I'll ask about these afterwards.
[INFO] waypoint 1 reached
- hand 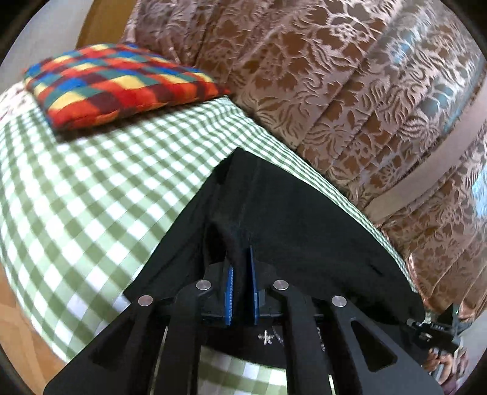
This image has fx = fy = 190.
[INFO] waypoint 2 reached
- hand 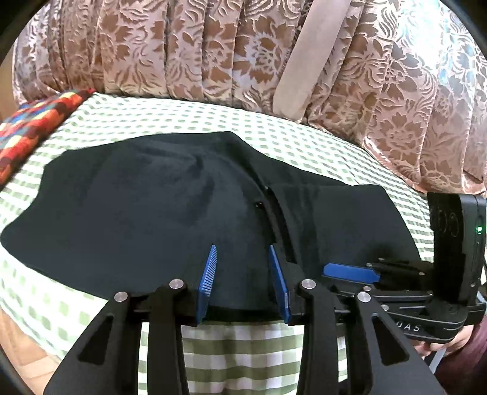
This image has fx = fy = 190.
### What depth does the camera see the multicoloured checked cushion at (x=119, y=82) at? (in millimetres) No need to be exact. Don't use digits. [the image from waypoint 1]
One hundred ninety-three millimetres.

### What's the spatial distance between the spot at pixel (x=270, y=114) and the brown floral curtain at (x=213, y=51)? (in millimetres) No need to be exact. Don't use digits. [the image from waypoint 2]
Two hundred forty-six millimetres.

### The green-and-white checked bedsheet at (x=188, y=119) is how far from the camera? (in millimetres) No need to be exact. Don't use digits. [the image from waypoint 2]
Three hundred sixty-two millimetres.

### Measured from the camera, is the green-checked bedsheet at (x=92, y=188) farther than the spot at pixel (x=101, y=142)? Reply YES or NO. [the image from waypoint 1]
NO.

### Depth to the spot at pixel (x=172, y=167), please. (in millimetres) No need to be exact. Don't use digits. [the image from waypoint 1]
Two hundred twenty-eight millimetres.

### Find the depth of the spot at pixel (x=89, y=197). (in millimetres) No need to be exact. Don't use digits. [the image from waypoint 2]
One hundred seventy-seven millimetres.

